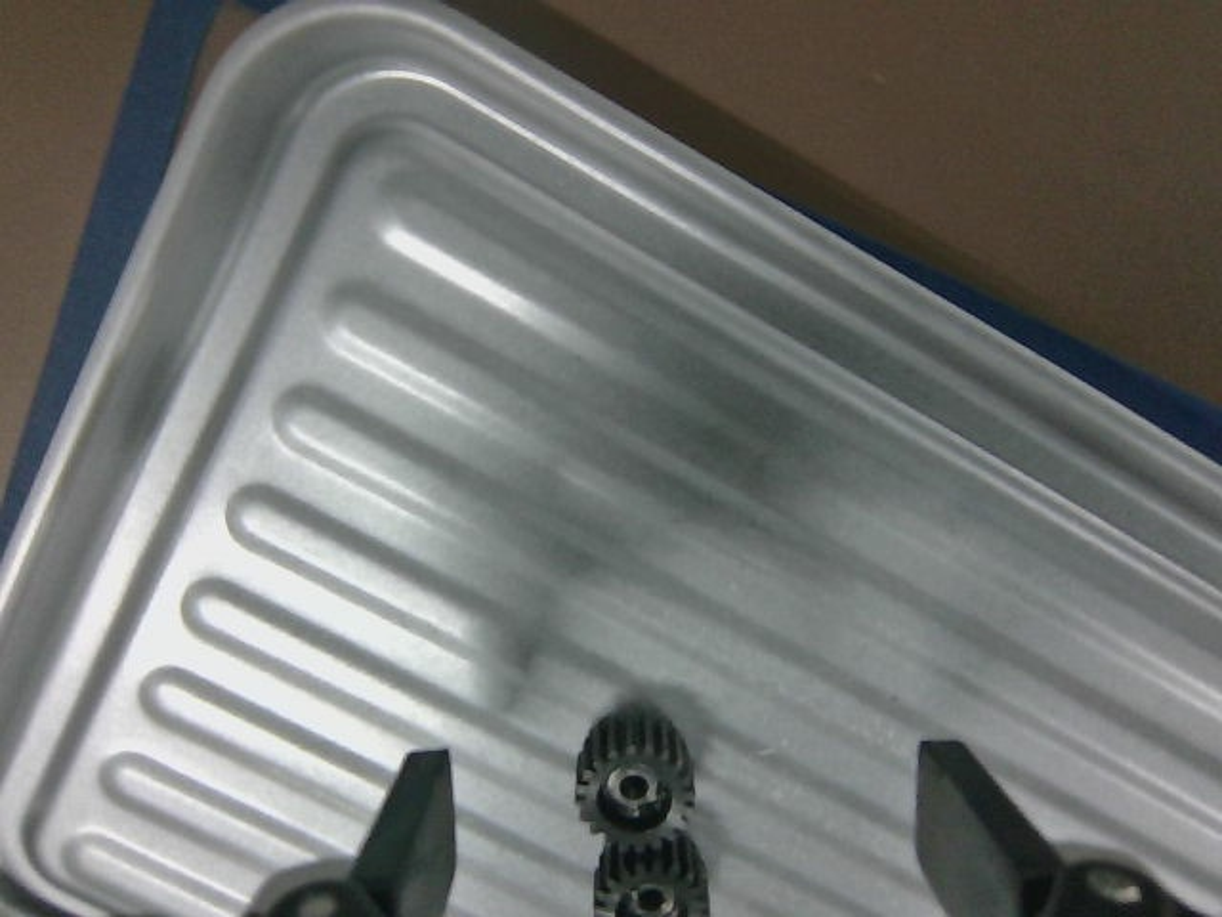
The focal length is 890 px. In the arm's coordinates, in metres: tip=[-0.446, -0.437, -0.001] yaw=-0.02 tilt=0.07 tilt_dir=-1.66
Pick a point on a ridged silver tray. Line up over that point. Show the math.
Ridged silver tray: at (382, 383)
Going straight down, the gripper lands at: (680, 778)
Gap right in the image ≈ -0.049 m
Gap up in the image ≈ 0.072 m
Image right, in the arm's axes = (cos(yaw), sin(yaw)) = (cos(-0.02), sin(-0.02)) = (1.000, -0.020)
Image up, in the arm's axes = (-sin(yaw), cos(yaw)) = (0.020, 1.000)
Move = gap right * image right + gap up * image up = -0.049 * (1.000, -0.020) + 0.072 * (0.020, 1.000) = (-0.048, 0.073) m
Goal = tip + move = (-0.446, -0.437) + (-0.048, 0.073) = (-0.494, -0.364) m
Distance to move = sqrt((-0.048)^2 + 0.073^2) = 0.087 m
Lined up before moving (within 0.02 m)? 0.087 >= 0.02, so no
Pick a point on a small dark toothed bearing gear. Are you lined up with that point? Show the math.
Small dark toothed bearing gear: at (632, 780)
Going straight down, the gripper lands at: (680, 778)
Gap right in the image ≈ -0.008 m
Gap up in the image ≈ 0.000 m
Image right, in the arm's axes = (cos(yaw), sin(yaw)) = (cos(-0.02), sin(-0.02)) = (1.000, -0.020)
Image up, in the arm's axes = (-sin(yaw), cos(yaw)) = (0.020, 1.000)
Move = gap right * image right + gap up * image up = -0.008 * (1.000, -0.020) + 0.000 * (0.020, 1.000) = (-0.008, 0.000) m
Goal = tip + move = (-0.446, -0.437) + (-0.008, 0.000) = (-0.454, -0.437) m
Distance to move = sqrt((-0.008)^2 + 0.000^2) = 0.008 m
Lined up (within 0.02 m)? 0.008 < 0.02, so yes
